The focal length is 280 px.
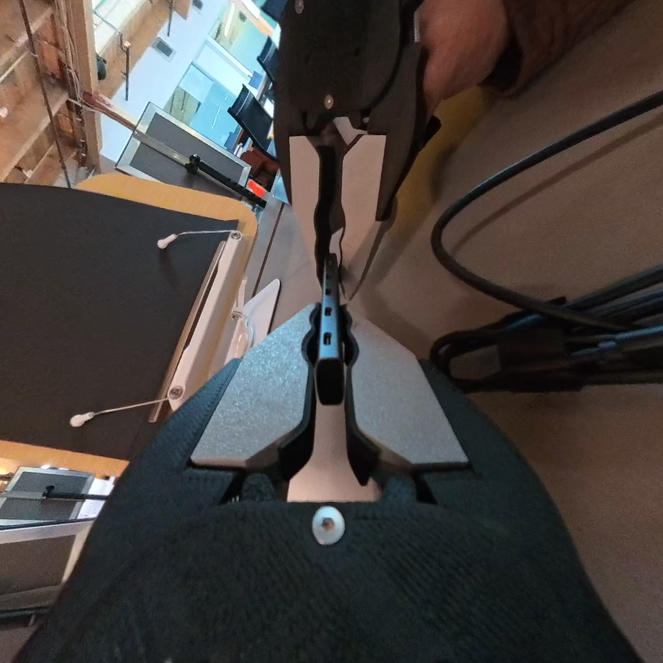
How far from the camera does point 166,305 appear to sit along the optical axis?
0.306 meters

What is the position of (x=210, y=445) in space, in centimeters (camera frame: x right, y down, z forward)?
(-2.9, 2.8, 6.8)

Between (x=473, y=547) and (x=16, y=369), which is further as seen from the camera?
(x=16, y=369)

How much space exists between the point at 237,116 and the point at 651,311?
2865mm

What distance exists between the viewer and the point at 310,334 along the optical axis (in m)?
0.108

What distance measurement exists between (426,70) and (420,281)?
4.36 inches

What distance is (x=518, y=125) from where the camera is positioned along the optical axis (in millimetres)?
170

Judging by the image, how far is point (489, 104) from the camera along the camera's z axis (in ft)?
0.651

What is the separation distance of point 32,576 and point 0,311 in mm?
551

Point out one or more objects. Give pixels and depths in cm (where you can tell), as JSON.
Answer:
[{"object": "thick black cable", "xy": [466, 272]}, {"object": "black panel", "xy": [89, 305], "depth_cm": 29.8}, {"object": "slim dark hub", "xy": [329, 323], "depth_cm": 11.2}]

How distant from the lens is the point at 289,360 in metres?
0.095

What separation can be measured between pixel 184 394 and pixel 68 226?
0.881ft

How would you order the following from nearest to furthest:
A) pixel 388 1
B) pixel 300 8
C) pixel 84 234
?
pixel 388 1 → pixel 300 8 → pixel 84 234

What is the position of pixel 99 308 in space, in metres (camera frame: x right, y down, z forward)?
(-0.248, -0.024, 0.297)

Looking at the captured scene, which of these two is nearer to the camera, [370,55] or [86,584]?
[86,584]

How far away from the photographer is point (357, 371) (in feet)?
0.296

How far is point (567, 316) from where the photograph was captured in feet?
0.311

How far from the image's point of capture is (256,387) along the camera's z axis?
84 mm
